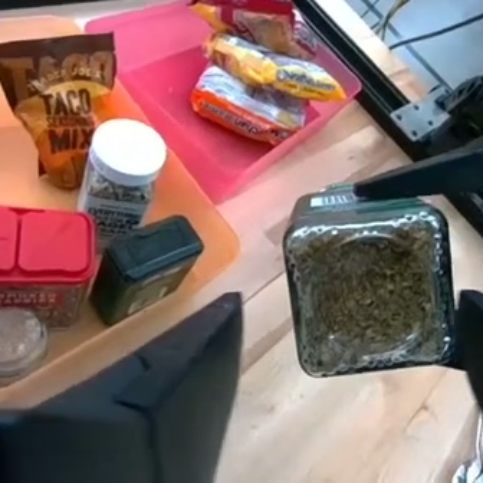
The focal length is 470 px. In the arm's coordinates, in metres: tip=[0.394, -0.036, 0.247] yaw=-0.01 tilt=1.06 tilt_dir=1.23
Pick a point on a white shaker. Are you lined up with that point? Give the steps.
White shaker: pixel (120, 168)
Spot straight below the gripper: (327, 326)
Gap right in the image ≈ -0.056 m
Gap up in the image ≈ 0.143 m
Image right, in the arm's axes = (cos(yaw), sin(yaw)) = (cos(-0.01), sin(-0.01)) = (1.000, -0.010)
Image up, in the arm's axes = (-sin(yaw), cos(yaw)) = (0.010, 1.000)
Move = gap right · image right + gap up · image up = -0.056 · (1.000, -0.010) + 0.143 · (0.010, 1.000) = (-0.055, 0.144) m
Target = tip + move = (0.394, -0.036) + (-0.055, 0.144) = (0.339, 0.108) m
Length of the move = √((-0.055)² + 0.144²) = 0.154 m
Lined up (within 0.02 m)? 0.154 ≥ 0.02, so no
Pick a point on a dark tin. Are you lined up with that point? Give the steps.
Dark tin: pixel (148, 266)
Spot straight below the gripper: (327, 326)
Gap right in the image ≈ -0.025 m
Gap up in the image ≈ 0.098 m
Image right, in the arm's axes = (cos(yaw), sin(yaw)) = (cos(-0.01), sin(-0.01)) = (1.000, -0.010)
Image up, in the arm's axes = (-sin(yaw), cos(yaw)) = (0.010, 1.000)
Move = gap right · image right + gap up · image up = -0.025 · (1.000, -0.010) + 0.098 · (0.010, 1.000) = (-0.024, 0.098) m
Target = tip + move = (0.394, -0.036) + (-0.024, 0.098) = (0.370, 0.062) m
Length of the move = √((-0.024)² + 0.098²) = 0.101 m
Lined up (within 0.02 m)? 0.101 ≥ 0.02, so no
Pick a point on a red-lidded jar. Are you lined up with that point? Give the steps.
Red-lidded jar: pixel (25, 255)
Spot straight below the gripper: (327, 326)
Gap right in the image ≈ -0.090 m
Gap up in the image ≈ 0.086 m
Image right, in the arm's axes = (cos(yaw), sin(yaw)) = (cos(-0.01), sin(-0.01)) = (1.000, -0.010)
Image up, in the arm's axes = (-sin(yaw), cos(yaw)) = (0.010, 1.000)
Move = gap right · image right + gap up · image up = -0.090 · (1.000, -0.010) + 0.086 · (0.010, 1.000) = (-0.089, 0.087) m
Target = tip + move = (0.394, -0.036) + (-0.089, 0.087) = (0.305, 0.051) m
Length of the move = √((-0.089)² + 0.087²) = 0.124 m
Lined up (within 0.02 m)? 0.124 ≥ 0.02, so no
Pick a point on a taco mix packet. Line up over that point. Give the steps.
Taco mix packet: pixel (58, 97)
Spot straight below the gripper: (327, 326)
Gap right in the image ≈ -0.108 m
Gap up in the image ≈ 0.212 m
Image right, in the arm's axes = (cos(yaw), sin(yaw)) = (cos(-0.01), sin(-0.01)) = (1.000, -0.010)
Image up, in the arm's axes = (-sin(yaw), cos(yaw)) = (0.010, 1.000)
Move = gap right · image right + gap up · image up = -0.108 · (1.000, -0.010) + 0.212 · (0.010, 1.000) = (-0.106, 0.213) m
Target = tip + move = (0.394, -0.036) + (-0.106, 0.213) = (0.288, 0.177) m
Length of the move = √((-0.106)² + 0.213²) = 0.238 m
Lined up before the move (within 0.02 m)? 0.238 ≥ 0.02, so no
